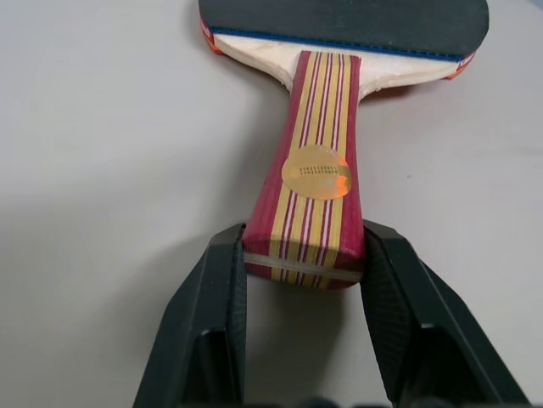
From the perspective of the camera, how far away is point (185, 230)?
0.11 metres

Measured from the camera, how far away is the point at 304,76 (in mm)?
119

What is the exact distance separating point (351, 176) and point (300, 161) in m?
0.01

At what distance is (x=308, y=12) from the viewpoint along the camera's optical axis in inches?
5.50

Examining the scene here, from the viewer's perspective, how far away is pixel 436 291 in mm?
65

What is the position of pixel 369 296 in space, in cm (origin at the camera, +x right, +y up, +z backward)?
(2.5, -2.2, -8.1)

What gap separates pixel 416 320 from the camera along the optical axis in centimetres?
6.1

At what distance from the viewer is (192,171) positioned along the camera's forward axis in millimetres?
125

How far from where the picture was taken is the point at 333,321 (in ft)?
0.32

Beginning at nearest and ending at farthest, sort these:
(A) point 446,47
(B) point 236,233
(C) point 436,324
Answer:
1. (C) point 436,324
2. (B) point 236,233
3. (A) point 446,47

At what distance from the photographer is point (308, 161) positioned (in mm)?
94

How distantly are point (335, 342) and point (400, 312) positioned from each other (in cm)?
3.6

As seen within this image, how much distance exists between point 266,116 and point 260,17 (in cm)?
4.0

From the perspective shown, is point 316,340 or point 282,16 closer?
point 316,340

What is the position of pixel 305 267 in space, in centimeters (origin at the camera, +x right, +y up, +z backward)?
(1.0, -1.6, -8.5)

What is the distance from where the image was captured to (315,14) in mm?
139

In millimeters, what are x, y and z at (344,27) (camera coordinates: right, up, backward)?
(32, 73, -136)

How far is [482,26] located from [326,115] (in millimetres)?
91

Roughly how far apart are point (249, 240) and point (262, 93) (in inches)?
3.68

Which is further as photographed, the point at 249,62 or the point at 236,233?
the point at 249,62

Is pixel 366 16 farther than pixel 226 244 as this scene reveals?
Yes

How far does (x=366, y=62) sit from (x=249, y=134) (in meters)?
0.06

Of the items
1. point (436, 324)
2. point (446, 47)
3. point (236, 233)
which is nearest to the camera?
point (436, 324)
